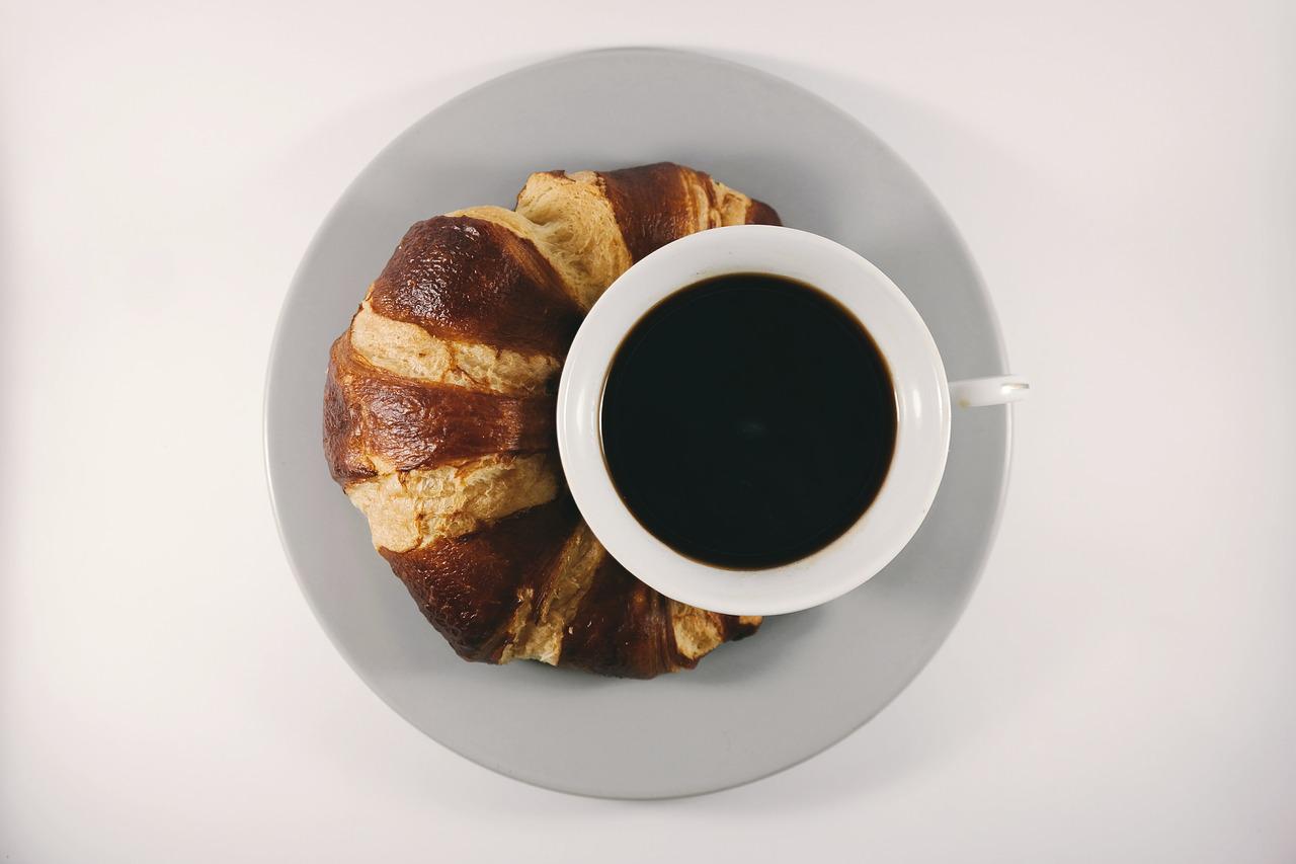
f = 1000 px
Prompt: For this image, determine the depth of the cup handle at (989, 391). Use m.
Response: ~0.236m.

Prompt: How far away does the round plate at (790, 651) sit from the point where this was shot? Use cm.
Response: ~29.5cm.

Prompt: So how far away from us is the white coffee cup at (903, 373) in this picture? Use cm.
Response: ~24.8cm.

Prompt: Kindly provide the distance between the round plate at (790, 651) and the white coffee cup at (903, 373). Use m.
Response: ~0.095m.

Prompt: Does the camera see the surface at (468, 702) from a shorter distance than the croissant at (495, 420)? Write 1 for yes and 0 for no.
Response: 0

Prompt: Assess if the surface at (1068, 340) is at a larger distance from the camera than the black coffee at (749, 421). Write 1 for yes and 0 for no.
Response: 1

